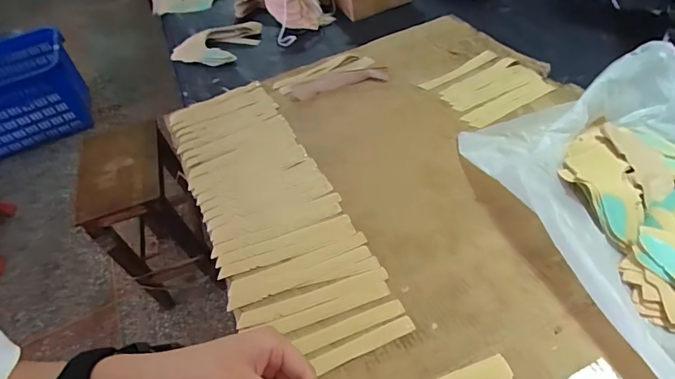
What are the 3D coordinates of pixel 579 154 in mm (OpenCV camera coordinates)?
(335, -49, 575)

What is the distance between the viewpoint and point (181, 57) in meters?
0.948

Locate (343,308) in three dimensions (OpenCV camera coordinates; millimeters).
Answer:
(8, 135, 480)

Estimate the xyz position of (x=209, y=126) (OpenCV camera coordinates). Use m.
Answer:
(-0.218, -0.108, 0.751)

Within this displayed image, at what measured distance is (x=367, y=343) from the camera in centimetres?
44.7

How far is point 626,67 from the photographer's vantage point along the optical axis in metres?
0.578

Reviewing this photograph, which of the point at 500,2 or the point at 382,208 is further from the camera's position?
the point at 500,2

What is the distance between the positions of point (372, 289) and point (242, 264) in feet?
0.545

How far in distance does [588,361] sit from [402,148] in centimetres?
36.0

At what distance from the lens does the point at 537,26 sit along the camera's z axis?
39.13 inches

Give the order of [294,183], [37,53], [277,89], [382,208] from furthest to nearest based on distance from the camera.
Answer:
[37,53], [277,89], [294,183], [382,208]

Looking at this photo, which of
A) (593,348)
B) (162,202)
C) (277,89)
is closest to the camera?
(593,348)

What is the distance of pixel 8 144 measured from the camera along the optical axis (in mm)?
2028

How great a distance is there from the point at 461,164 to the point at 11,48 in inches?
100.63

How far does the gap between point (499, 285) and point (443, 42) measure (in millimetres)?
552

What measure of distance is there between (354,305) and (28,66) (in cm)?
236.0

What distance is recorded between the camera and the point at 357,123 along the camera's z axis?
0.707 metres

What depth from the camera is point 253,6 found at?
106.5 cm

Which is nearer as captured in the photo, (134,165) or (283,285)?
(283,285)

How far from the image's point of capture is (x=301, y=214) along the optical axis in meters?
0.586

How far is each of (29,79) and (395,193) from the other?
86.24 inches

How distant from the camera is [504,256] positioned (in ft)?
1.625

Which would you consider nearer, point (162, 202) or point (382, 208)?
point (382, 208)
